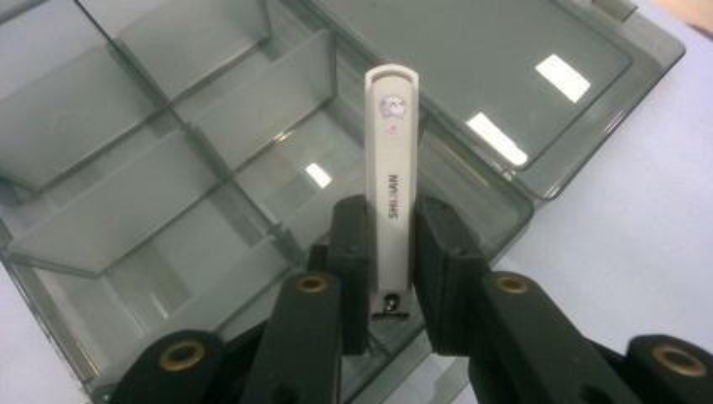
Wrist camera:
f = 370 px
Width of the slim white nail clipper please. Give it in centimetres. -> Around 1.2 cm across.
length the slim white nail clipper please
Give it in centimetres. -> Approximately 6.4 cm.
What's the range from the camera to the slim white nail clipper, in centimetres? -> Maybe 9.0 cm.
